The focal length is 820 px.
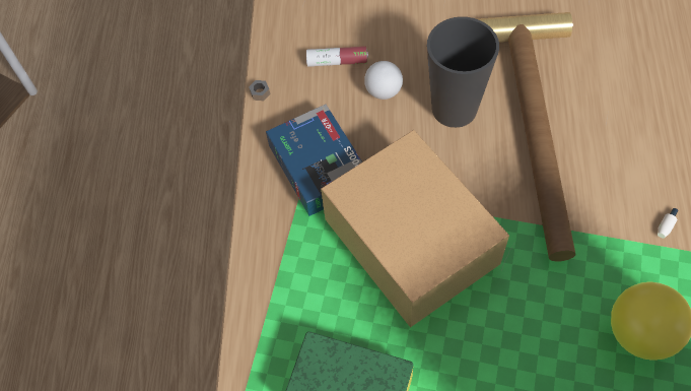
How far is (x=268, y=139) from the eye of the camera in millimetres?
835

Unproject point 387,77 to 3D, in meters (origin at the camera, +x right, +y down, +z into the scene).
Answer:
(0.042, -0.120, 0.844)

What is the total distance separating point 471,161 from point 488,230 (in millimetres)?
127

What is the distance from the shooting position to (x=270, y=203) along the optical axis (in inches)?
32.38

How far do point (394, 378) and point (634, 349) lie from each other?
20.5cm

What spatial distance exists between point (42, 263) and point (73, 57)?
560 millimetres

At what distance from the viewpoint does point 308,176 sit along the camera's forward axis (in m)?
0.800

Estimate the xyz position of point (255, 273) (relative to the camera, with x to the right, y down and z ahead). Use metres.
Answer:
(-0.087, 0.075, 0.787)

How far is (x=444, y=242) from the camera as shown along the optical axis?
72.2 cm

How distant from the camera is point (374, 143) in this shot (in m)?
0.851

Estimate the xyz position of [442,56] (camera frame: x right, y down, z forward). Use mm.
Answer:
(97, -138, 824)

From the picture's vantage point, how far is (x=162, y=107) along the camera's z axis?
196.6 centimetres

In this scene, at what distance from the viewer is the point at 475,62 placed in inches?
32.59

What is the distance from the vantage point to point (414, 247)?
72.1 cm

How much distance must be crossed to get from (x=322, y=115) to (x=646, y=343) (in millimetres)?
372

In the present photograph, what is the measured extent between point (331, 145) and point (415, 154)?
94mm

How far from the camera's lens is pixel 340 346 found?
27.76 inches

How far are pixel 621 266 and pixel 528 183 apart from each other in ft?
0.393
